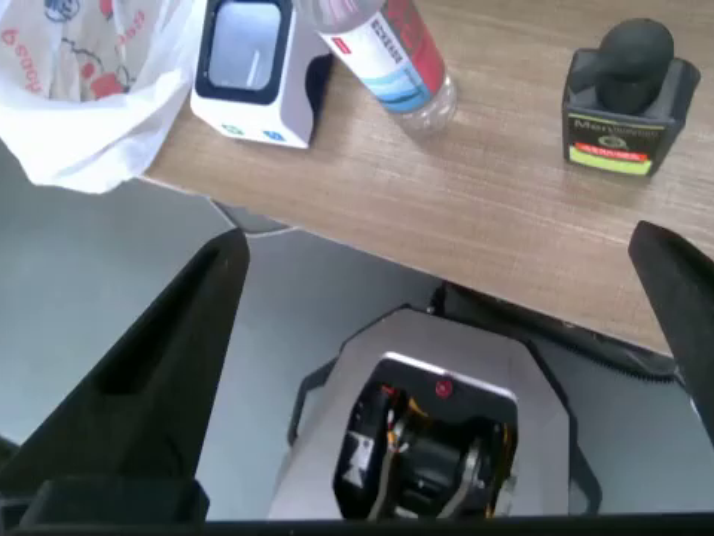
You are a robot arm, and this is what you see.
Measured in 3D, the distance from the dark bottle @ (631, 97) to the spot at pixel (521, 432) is 633 millimeters.
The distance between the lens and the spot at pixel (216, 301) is 109 millimeters.
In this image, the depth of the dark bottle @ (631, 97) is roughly 227 millimeters.
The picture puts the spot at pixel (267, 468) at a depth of 1233 millimeters.
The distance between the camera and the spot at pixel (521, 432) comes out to 744 millimeters.
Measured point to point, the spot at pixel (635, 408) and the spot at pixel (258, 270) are 951 millimeters apart.
